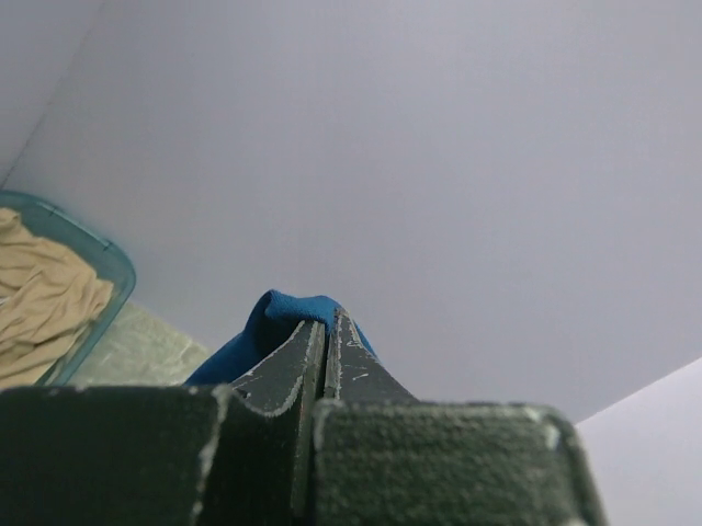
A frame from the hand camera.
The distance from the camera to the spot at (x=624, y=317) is 82 cm.
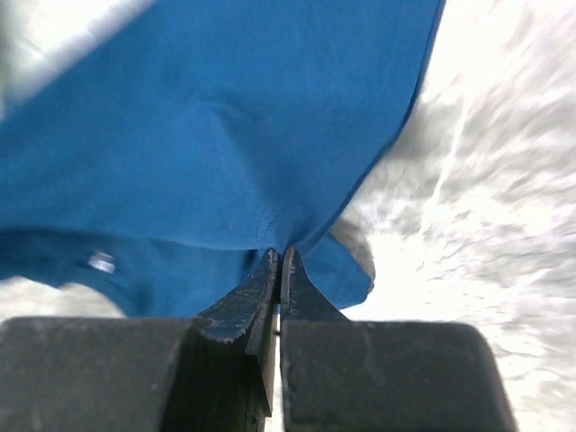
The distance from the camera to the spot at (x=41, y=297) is 48 cm.
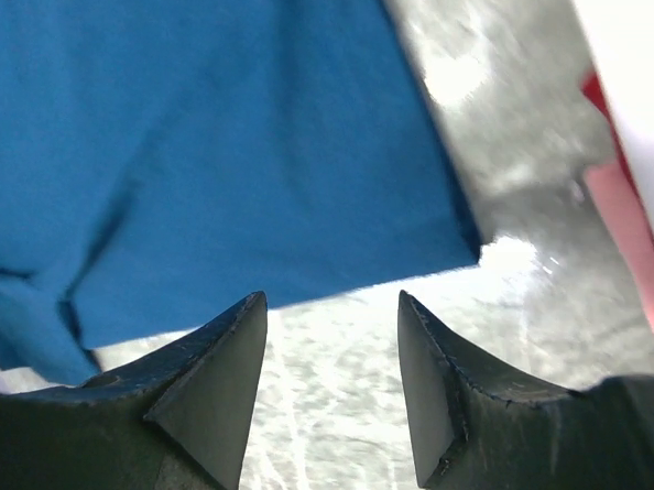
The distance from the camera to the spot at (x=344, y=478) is 29 cm.
